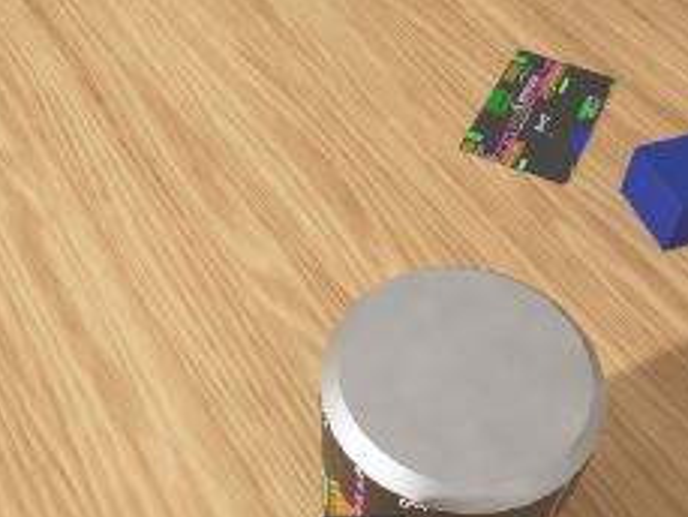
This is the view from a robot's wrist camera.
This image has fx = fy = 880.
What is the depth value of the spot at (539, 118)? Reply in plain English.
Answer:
It's 434 millimetres away.
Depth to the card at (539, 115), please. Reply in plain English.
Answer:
Its depth is about 435 millimetres.
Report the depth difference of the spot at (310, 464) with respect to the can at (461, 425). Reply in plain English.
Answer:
Around 127 millimetres deeper.
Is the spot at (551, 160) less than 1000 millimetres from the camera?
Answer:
Yes
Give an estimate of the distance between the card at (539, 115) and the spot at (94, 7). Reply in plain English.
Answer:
Just about 248 millimetres.
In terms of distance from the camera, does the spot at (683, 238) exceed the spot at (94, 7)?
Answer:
No
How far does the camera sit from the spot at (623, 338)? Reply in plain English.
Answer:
The camera is 351 millimetres from the spot at (623, 338).
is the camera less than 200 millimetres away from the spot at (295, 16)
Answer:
No
